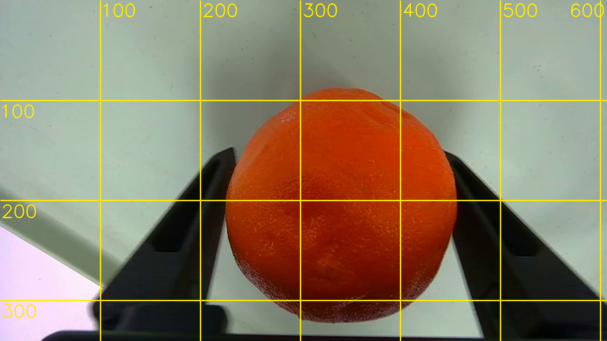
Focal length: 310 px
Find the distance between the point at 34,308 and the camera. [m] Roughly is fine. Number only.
0.18

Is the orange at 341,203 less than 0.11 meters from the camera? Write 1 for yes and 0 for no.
1

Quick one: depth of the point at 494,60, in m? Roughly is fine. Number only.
0.13

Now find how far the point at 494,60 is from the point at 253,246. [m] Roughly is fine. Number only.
0.12

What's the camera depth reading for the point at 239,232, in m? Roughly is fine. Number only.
0.08

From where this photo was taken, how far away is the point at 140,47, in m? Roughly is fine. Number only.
0.13

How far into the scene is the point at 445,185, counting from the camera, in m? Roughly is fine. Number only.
0.08

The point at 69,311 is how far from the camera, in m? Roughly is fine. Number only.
0.18

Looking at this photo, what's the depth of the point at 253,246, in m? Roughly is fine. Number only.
0.07

